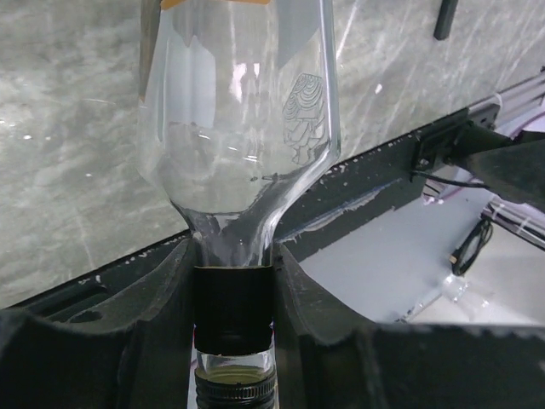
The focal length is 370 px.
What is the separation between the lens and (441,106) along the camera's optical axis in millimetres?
490

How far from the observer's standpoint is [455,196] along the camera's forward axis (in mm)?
677

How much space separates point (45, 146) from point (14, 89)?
0.120 feet

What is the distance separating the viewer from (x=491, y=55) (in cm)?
50.8

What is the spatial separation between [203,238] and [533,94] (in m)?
0.748

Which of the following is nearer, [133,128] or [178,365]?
[178,365]

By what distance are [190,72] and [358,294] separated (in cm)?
57.6

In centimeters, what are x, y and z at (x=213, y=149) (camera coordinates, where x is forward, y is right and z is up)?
(11.7, -1.9, 1.8)

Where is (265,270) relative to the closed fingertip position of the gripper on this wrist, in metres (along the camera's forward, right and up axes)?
(-0.026, 0.011, -0.004)

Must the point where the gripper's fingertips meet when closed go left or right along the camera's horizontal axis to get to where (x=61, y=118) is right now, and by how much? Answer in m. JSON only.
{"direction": "left", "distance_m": 0.114}

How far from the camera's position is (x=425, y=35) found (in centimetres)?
39.5

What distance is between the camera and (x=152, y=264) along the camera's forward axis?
316 millimetres

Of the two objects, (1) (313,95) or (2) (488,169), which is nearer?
(1) (313,95)

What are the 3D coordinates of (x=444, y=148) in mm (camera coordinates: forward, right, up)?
(532, 244, 79)

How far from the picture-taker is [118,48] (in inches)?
8.57

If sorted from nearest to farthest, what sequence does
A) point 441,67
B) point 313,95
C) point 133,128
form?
point 313,95
point 133,128
point 441,67

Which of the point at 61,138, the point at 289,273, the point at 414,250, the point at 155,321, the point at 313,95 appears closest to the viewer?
the point at 155,321

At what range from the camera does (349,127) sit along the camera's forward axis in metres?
0.393

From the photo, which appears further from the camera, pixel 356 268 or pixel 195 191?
pixel 356 268

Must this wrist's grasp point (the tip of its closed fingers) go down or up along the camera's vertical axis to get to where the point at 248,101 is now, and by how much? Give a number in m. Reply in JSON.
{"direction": "up", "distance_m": 0.051}

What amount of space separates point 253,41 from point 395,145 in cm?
38.1

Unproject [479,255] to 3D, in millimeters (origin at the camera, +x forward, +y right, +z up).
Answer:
(972, 533, -131)

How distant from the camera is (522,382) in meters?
0.032

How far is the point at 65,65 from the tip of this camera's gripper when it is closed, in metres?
0.154

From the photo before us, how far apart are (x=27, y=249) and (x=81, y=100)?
0.110 m

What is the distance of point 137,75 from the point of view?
0.760 feet

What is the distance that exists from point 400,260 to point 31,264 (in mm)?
580
